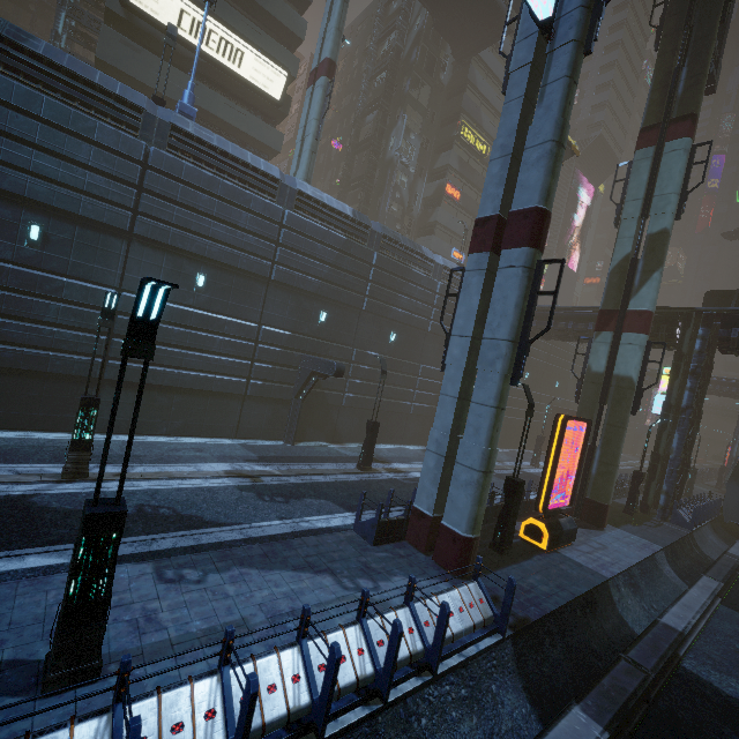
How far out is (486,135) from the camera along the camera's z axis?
41625mm

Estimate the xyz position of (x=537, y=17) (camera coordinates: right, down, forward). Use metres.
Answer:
(4.38, -9.17, 9.63)

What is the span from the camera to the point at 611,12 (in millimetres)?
55562

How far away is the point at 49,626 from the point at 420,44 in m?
47.0

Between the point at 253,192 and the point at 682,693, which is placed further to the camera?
the point at 253,192

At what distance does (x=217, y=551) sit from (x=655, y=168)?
76.6 ft

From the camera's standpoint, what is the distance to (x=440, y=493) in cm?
1094

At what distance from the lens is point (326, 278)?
20.5 meters

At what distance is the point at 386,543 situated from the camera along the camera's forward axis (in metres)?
11.1

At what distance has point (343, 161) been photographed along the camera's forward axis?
141 ft

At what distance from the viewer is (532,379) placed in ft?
120

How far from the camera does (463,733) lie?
6.41m

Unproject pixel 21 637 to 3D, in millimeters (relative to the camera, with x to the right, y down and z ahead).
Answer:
(-5311, 4095, 5637)

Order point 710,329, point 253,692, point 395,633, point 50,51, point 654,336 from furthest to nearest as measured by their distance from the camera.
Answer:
point 654,336, point 710,329, point 50,51, point 395,633, point 253,692

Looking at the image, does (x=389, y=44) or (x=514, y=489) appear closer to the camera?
(x=514, y=489)

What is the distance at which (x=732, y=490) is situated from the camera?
24281 millimetres

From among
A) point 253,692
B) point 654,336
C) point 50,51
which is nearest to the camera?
point 253,692

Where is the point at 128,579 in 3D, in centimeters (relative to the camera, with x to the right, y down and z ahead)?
(-480, 418, 736)

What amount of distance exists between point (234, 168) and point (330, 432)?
14.8m

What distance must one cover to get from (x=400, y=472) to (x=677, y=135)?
2042 centimetres

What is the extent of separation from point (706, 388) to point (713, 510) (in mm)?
8408

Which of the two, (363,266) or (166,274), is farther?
(363,266)

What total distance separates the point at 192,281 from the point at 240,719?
1608 centimetres
